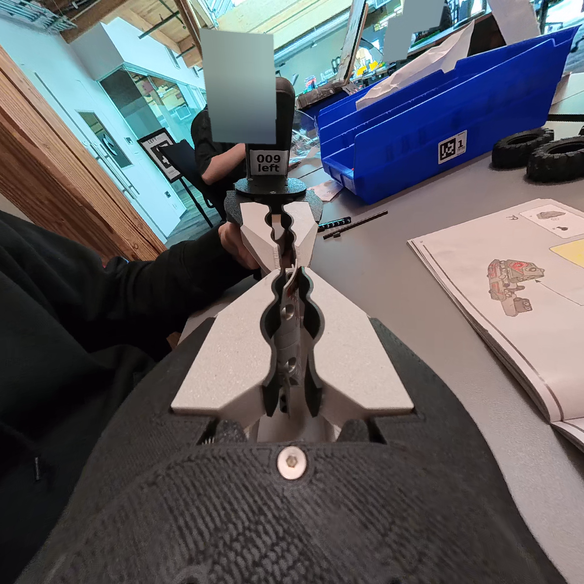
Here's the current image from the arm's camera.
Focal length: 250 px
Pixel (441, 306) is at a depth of 20 cm.
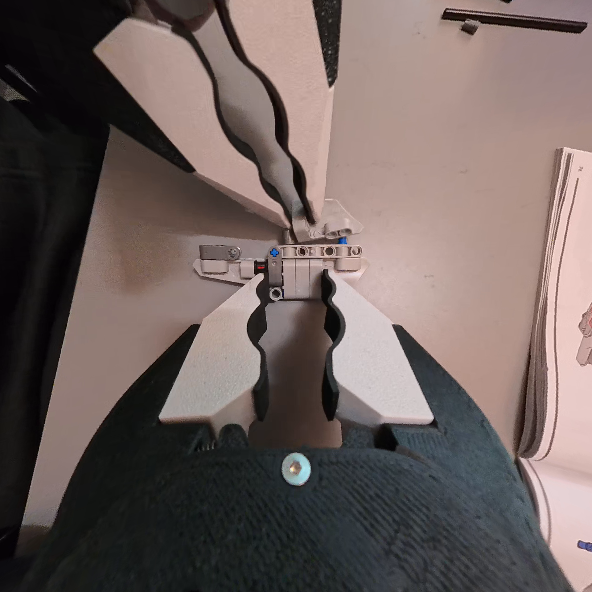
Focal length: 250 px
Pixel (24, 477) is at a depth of 16 cm.
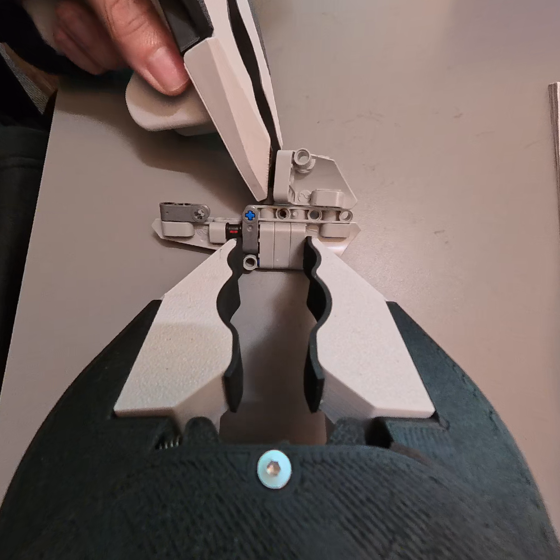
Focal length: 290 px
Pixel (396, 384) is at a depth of 7 cm.
